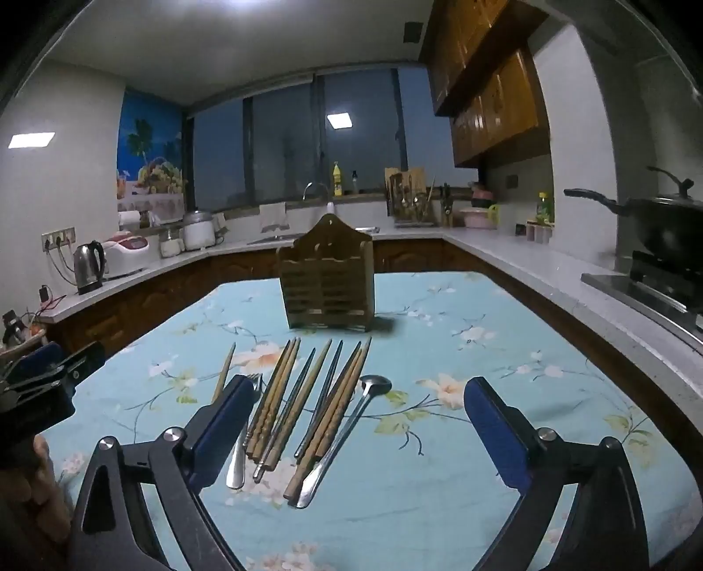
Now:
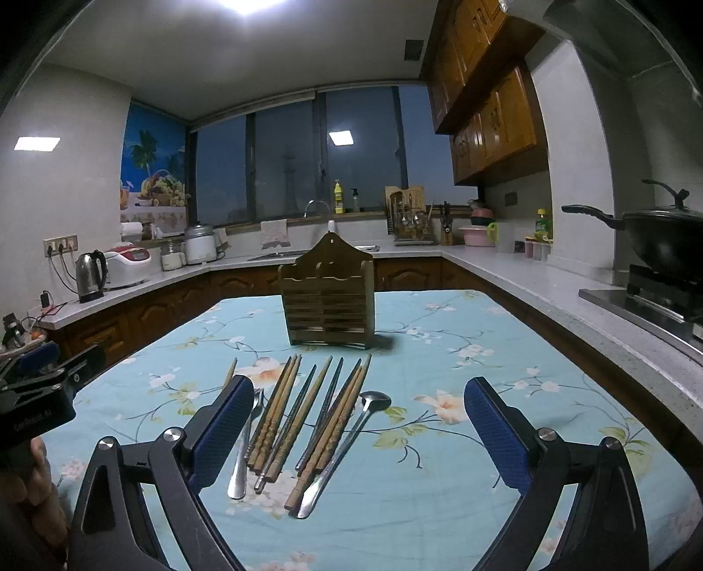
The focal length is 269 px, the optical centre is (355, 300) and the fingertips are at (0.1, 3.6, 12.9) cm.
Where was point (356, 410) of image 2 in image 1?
[356, 394]
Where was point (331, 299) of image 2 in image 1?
[330, 281]
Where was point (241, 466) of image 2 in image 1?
[240, 454]
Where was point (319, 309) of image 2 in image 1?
[318, 291]
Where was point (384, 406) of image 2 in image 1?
[384, 390]
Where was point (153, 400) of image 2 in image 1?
[152, 389]
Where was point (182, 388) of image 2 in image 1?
[181, 375]
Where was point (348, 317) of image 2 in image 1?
[348, 299]
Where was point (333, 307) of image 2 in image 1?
[332, 289]
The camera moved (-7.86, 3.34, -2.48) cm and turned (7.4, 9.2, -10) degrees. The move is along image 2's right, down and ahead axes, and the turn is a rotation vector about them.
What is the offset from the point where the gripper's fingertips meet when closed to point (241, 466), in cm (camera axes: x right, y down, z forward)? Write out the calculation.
Same point in image 1: (240, 454)
Lens distortion: too large to triangulate
Depth by eye: about 16.7 cm
Right of the camera: about -8.9 cm
Down from the camera: about 13.0 cm
From the fingertips = (right, down, depth) - fingertips = (-8.9, 13.0, 16.7) - (0.1, 3.6, 12.9) = (-9.0, 9.4, 3.8) cm
Would the fingertips close on that exact spot? no
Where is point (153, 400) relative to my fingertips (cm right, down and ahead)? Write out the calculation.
Same point in image 1: (152, 389)
Lens distortion: too large to triangulate
Depth by eye: about 23.0 cm
Right of the camera: about -23.5 cm
Down from the camera: about 11.7 cm
From the fingertips = (right, down, depth) - fingertips = (-23.5, 11.7, 23.0) - (0.1, 3.6, 12.9) = (-23.6, 8.1, 10.1) cm
Would the fingertips close on that exact spot? no
